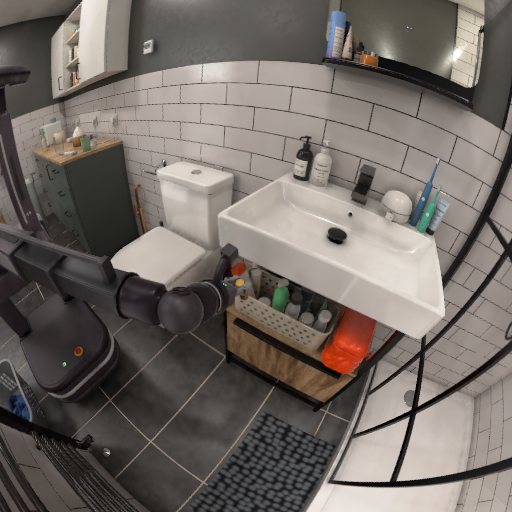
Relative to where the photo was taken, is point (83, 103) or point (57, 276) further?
point (83, 103)

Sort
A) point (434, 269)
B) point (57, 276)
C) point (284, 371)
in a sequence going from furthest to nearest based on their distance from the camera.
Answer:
point (284, 371) → point (434, 269) → point (57, 276)

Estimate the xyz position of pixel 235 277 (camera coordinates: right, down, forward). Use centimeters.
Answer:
(-4.6, 4.8, 52.3)

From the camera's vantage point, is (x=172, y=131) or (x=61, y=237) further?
(x=61, y=237)

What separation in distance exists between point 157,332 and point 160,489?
2.822 feet

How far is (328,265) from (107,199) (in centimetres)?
166.3

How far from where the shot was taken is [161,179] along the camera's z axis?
1051 millimetres

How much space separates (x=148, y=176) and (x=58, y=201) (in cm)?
106.6

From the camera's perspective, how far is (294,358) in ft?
2.407

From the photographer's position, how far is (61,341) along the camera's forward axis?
784 mm

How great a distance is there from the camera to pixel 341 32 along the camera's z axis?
429 mm

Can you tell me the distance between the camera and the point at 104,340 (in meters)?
0.854

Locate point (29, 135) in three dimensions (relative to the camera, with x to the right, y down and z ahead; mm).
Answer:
(-2481, -1320, 1438)

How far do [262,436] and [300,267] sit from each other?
0.853m

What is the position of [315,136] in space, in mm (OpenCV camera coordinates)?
(214, -431, 749)

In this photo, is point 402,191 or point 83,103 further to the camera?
point 83,103

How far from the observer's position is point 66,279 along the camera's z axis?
0.331 m

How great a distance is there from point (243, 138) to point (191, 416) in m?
1.269

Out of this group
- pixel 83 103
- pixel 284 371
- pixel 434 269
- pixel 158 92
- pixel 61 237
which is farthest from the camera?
pixel 61 237

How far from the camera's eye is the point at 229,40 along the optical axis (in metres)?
0.666

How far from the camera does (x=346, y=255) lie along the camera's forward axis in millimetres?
617

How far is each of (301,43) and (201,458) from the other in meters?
1.679

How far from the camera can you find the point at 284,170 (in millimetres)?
892
